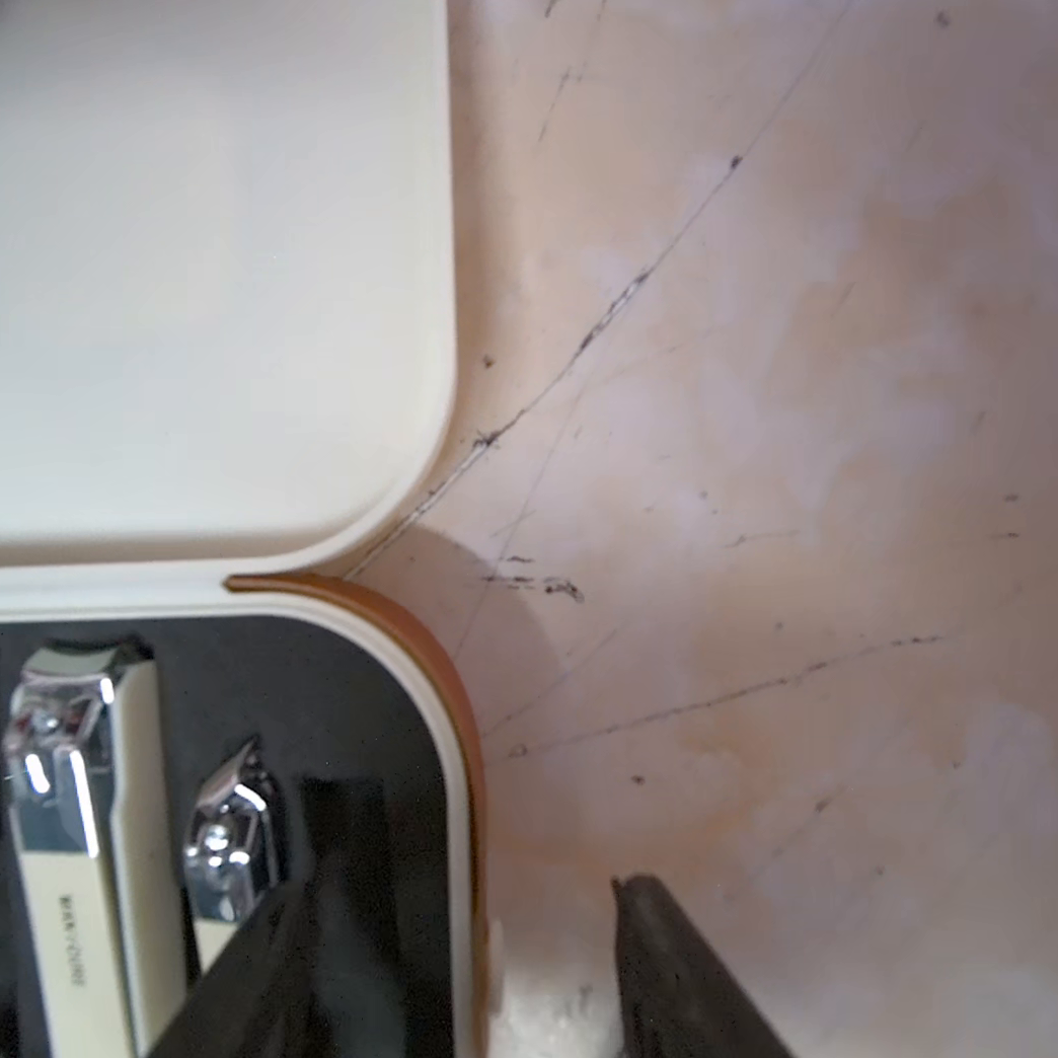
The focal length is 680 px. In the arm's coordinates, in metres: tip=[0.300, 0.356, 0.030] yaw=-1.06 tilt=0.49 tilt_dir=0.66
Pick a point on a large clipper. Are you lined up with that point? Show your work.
Large clipper: pixel (80, 852)
Spot straight below the gripper: (453, 934)
Gap right in the image ~ -0.050 m
Gap up in the image ~ 0.012 m
Image right, in the arm's axes = (cos(yaw), sin(yaw)) = (cos(-1.06), sin(-1.06)) = (0.489, -0.872)
Image up, in the arm's axes = (-sin(yaw), cos(yaw)) = (0.872, 0.489)
Move = gap right * image right + gap up * image up = -0.050 * (0.489, -0.872) + 0.012 * (0.872, 0.489) = (-0.014, 0.049) m
New position = tip + move = (0.300, 0.356) + (-0.014, 0.049) = (0.286, 0.405) m
Length of the move = sqrt((-0.014)**2 + 0.049**2) = 0.051 m
Lined up (within 0.02 m)? 0.051 >= 0.02, so no
